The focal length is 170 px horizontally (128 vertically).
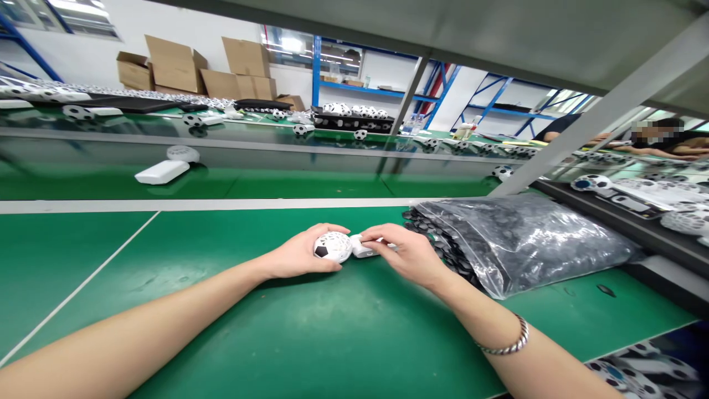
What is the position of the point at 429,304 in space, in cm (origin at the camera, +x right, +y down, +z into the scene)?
(11.3, 19.6, 24.5)

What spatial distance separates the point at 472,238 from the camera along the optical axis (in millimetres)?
341

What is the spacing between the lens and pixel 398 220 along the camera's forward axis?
38.8 centimetres

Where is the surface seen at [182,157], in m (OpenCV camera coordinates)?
(-0.423, -0.142, 0.439)

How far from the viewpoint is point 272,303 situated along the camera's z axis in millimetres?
218

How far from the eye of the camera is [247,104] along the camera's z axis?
6.133 feet

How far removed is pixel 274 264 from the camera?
8.22 inches

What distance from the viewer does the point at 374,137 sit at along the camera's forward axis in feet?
3.734

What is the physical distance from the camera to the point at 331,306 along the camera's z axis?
222 mm

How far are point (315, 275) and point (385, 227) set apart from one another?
0.470ft

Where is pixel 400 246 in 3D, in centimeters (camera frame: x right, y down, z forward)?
(6.1, 7.4, 20.7)

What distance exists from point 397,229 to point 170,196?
487 millimetres

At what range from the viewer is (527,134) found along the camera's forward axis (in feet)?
13.079

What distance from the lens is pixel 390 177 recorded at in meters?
3.507
